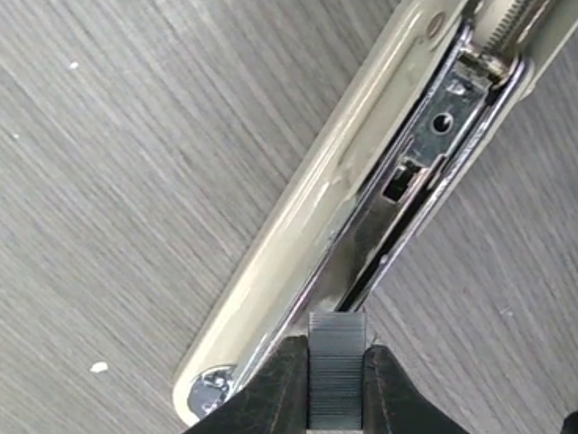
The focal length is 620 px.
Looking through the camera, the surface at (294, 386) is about 109mm away.
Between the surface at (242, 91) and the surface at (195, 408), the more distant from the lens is the surface at (195, 408).
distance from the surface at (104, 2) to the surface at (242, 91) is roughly 37mm
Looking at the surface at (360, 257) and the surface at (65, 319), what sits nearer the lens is the surface at (360, 257).
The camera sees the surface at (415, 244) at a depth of 177mm.
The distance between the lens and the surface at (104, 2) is 152mm.
